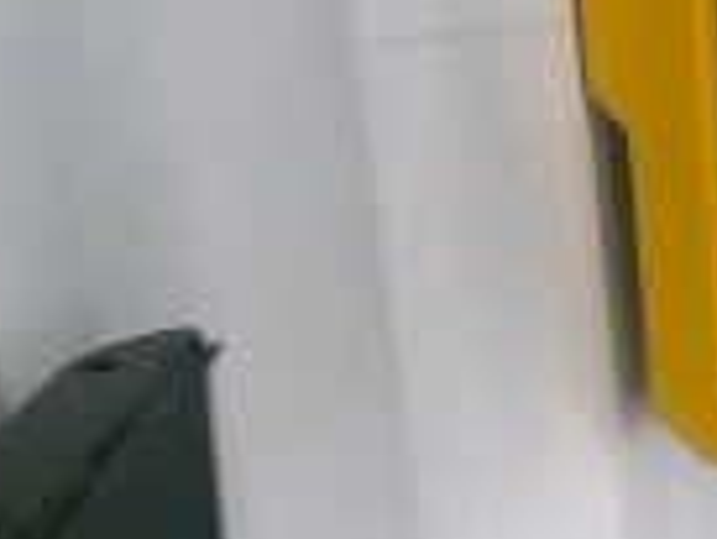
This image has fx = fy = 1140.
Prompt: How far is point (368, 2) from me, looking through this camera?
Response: 15.7 cm.

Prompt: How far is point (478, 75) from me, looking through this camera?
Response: 18.5 cm.

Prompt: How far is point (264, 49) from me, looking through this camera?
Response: 13.8 cm.

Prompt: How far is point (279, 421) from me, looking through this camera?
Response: 13.7 cm.

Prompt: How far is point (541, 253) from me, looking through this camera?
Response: 20.4 cm.

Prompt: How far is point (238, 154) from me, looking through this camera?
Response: 13.3 cm.

